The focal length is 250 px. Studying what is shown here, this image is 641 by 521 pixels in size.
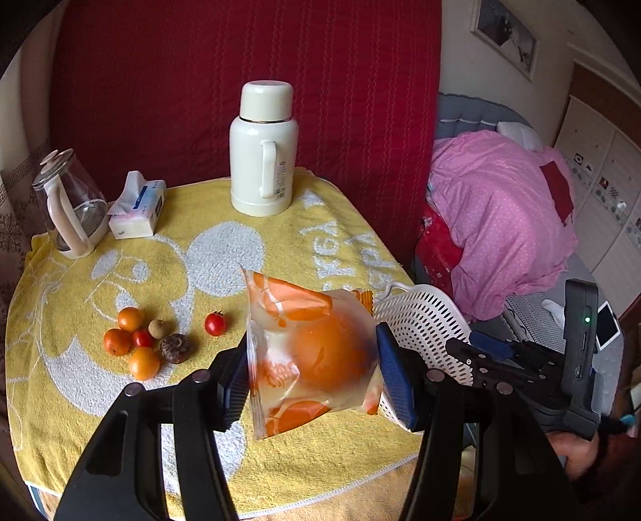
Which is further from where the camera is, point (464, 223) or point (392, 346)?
point (464, 223)

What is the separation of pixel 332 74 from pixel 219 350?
984 millimetres

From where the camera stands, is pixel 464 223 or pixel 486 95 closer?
pixel 464 223

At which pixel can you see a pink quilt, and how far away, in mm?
[501, 217], 842 mm

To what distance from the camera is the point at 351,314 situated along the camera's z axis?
0.11m

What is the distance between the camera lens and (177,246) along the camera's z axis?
0.38 meters

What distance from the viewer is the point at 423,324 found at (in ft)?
1.08

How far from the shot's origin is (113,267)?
1.060 ft

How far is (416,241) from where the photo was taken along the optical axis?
133.5 cm

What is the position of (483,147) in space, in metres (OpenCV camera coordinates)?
(0.973, -0.687, 1.086)

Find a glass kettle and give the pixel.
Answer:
(67,209)

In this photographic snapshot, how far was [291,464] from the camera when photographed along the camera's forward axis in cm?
20.4

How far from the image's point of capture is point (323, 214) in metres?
0.49

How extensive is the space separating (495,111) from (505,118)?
0.520 feet

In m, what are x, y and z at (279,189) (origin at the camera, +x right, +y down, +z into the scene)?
(-0.072, -0.139, 0.438)

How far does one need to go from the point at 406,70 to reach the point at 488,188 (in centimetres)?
65.6

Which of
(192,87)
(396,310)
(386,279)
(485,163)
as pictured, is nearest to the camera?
(396,310)

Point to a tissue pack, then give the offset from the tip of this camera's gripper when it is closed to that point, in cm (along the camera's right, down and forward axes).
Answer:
[138,211], offset (-32.7, -13.3, 22.4)

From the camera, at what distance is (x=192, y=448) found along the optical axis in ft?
0.14

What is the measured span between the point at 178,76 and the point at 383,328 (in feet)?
3.21

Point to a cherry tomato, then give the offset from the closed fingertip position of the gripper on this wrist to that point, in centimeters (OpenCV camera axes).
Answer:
(214, 324), offset (-12.8, 3.9, 15.3)

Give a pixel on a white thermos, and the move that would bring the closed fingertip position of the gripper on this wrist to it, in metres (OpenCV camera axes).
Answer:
[262,148], offset (-0.089, -0.220, 0.227)

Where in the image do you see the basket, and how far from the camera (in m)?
(425, 317), 0.327 m
